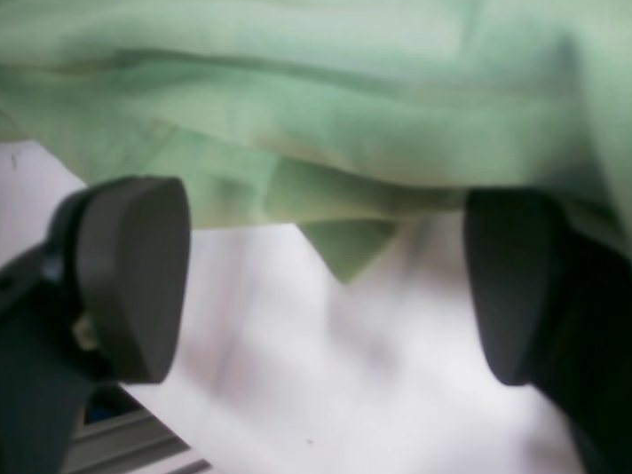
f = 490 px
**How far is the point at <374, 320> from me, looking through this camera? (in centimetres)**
15.2 centimetres.

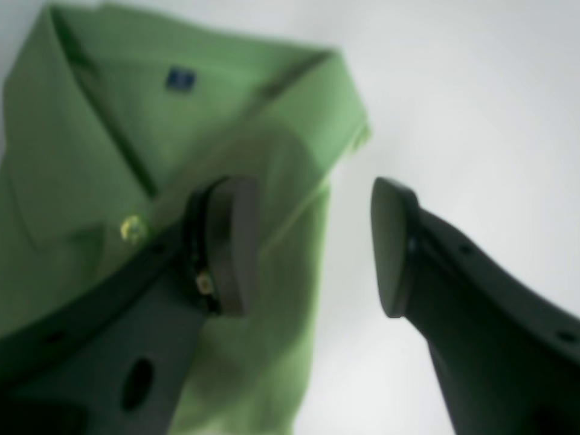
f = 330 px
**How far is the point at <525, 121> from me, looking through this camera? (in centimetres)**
26.7 centimetres.

